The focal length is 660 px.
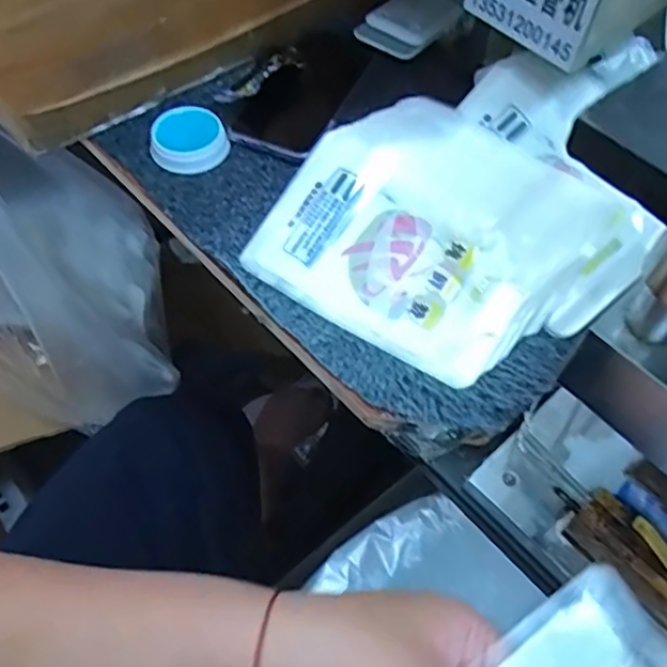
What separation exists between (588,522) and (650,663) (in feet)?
0.256

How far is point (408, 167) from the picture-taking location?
49.0 cm

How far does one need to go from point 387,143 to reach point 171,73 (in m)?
0.196

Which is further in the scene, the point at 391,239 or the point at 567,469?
the point at 391,239

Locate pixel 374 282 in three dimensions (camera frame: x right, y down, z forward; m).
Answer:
(0.029, -0.036, 0.468)

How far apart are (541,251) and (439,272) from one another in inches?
2.87

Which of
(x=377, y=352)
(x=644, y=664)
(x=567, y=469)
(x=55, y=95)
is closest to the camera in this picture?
(x=644, y=664)

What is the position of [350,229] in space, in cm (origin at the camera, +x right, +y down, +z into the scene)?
(1.2, -7.5, 47.5)

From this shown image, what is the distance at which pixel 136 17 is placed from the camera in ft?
1.631

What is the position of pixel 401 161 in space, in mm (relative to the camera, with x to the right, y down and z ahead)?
(51, -128, 491)

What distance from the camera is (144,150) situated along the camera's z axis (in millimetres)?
533

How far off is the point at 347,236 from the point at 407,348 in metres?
0.094

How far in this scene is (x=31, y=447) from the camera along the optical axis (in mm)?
746

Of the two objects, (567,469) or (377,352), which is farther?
(377,352)

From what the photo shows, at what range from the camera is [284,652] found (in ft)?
0.937

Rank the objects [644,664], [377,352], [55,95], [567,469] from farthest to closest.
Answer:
[55,95] > [377,352] > [567,469] > [644,664]

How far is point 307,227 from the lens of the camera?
0.475 metres

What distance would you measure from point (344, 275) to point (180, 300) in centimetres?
55.6

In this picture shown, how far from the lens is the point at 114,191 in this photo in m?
0.779

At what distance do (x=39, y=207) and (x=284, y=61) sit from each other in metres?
0.361

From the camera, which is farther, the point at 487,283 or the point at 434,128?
the point at 434,128

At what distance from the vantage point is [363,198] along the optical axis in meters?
0.477

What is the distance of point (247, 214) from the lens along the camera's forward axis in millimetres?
508
